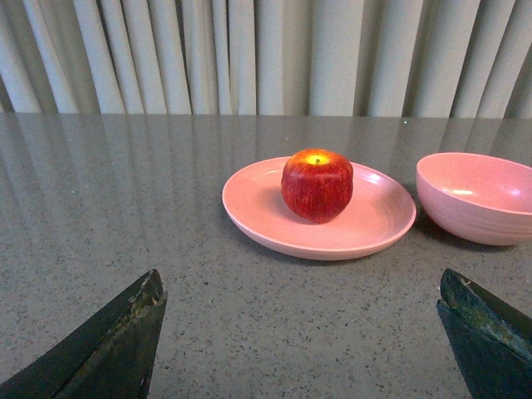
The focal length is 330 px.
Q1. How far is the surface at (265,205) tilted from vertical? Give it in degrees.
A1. 85

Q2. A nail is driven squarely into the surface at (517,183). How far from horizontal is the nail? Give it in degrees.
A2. 14

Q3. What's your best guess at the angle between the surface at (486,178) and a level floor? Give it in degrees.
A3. 69

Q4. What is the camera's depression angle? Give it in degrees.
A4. 28

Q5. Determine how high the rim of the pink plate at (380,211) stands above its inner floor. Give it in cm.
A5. 2.3

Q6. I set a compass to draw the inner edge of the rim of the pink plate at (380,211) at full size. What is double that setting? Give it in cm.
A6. 18.4

